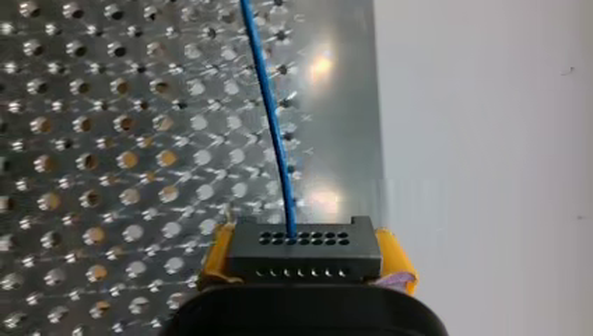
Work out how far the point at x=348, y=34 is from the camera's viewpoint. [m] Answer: That's 0.261 metres.
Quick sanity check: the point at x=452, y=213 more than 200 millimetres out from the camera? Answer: Yes
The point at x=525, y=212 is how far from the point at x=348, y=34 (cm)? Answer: roughly 17.4 centimetres
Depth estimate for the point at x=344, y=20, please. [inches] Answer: Around 10.3 inches.
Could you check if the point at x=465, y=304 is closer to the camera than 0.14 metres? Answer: No
